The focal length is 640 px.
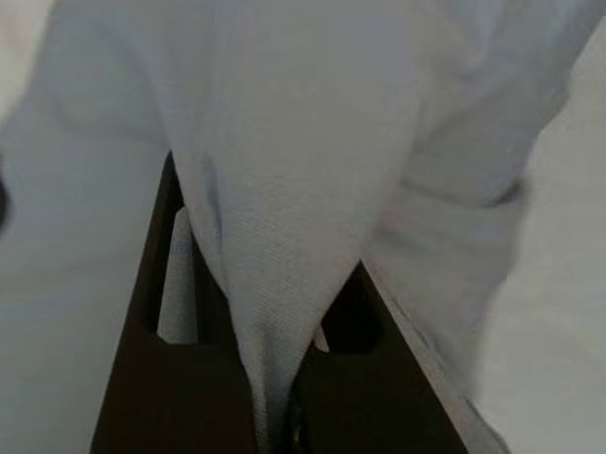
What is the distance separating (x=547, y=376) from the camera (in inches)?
21.10

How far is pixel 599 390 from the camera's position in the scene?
0.54 meters

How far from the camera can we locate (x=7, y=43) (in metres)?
0.58

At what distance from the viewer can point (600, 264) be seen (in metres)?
0.56
